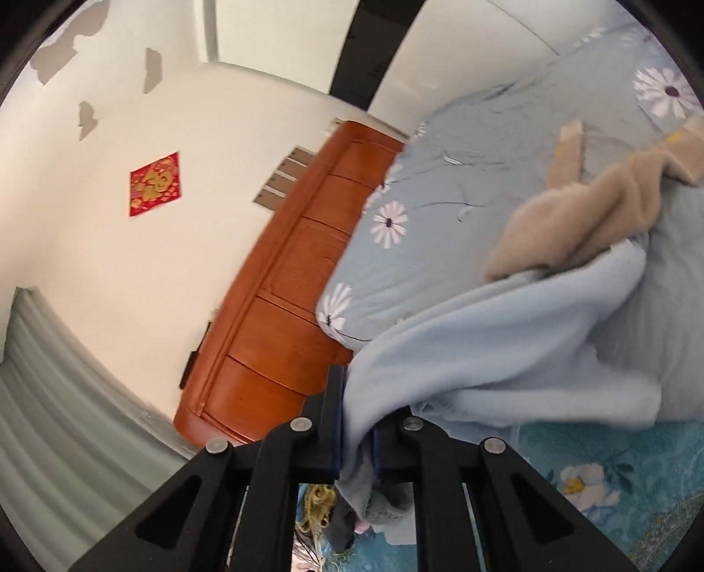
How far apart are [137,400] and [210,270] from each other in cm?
71.3

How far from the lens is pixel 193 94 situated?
106.4 centimetres

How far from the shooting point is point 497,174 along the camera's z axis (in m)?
0.599

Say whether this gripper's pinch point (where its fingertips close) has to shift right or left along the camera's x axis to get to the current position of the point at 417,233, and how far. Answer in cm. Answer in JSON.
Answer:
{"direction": "right", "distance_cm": 19.4}

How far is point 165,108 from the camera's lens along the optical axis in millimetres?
1017

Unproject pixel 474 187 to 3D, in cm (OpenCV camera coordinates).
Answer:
(35.5, -33.3, 67.0)

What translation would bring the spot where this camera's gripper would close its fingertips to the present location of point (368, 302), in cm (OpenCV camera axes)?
(4.8, -3.7, 62.9)

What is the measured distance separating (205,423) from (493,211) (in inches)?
47.51

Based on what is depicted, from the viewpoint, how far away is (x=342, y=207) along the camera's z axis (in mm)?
1109

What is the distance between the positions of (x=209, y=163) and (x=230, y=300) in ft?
2.364

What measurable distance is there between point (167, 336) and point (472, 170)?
1.318 m

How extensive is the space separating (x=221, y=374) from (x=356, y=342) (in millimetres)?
579

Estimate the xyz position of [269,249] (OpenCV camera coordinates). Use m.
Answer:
(-0.325, -0.215, 1.045)

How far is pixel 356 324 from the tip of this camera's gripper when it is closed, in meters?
0.630

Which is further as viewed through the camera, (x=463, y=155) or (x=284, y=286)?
(x=284, y=286)

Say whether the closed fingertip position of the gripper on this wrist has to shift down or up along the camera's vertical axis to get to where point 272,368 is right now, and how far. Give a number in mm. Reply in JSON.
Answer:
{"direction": "down", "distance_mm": 213}

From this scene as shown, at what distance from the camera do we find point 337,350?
1.058 metres

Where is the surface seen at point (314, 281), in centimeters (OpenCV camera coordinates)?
(-14.1, -8.5, 106.0)

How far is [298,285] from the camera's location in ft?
3.432

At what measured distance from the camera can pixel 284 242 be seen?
1.056 m

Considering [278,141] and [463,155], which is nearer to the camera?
[463,155]

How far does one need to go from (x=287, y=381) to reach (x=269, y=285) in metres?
0.381

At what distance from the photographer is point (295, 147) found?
118.2 cm

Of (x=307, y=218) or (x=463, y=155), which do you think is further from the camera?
(x=307, y=218)

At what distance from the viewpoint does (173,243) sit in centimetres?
101.5
